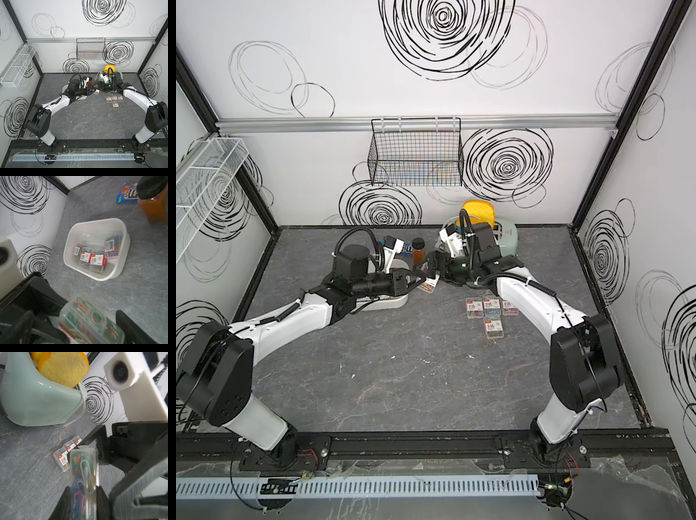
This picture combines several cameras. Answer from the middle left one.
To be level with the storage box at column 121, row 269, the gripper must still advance 6.1in.
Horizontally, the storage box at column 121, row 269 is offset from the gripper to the right.
